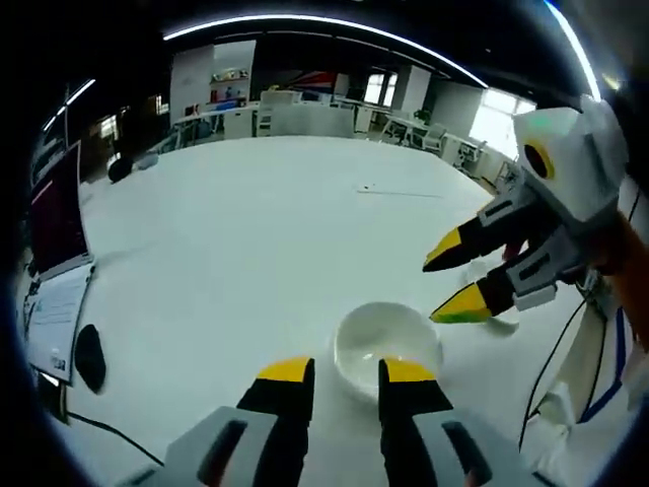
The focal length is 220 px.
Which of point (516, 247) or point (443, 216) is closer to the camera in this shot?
point (516, 247)

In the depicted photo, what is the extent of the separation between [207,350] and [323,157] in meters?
0.664

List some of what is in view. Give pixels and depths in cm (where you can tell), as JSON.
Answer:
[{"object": "laptop", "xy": [55, 217]}, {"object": "broad white table", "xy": [254, 233], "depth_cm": 34.4}, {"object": "white cup", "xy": [387, 350]}, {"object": "mouse", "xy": [88, 357]}, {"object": "saucer", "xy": [504, 320], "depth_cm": 27.1}]

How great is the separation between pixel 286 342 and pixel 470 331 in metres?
0.257

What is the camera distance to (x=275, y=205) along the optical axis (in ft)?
1.361

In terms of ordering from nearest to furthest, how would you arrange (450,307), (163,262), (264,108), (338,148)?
(450,307), (163,262), (338,148), (264,108)

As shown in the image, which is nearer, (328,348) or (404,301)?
(328,348)

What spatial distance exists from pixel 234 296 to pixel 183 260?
128mm

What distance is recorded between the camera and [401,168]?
0.716 meters

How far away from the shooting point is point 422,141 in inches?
126.39

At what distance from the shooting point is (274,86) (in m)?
3.551

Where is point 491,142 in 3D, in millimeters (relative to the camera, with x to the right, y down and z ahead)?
(3714, -2941, 3643)

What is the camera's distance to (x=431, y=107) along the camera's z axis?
482.1cm

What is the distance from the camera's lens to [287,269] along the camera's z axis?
0.301 metres

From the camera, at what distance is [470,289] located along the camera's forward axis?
13.1 centimetres

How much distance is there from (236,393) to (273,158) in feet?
2.150

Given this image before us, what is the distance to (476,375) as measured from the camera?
21.3 centimetres

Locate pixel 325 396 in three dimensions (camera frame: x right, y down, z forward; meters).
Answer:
(-0.015, 0.136, 0.188)
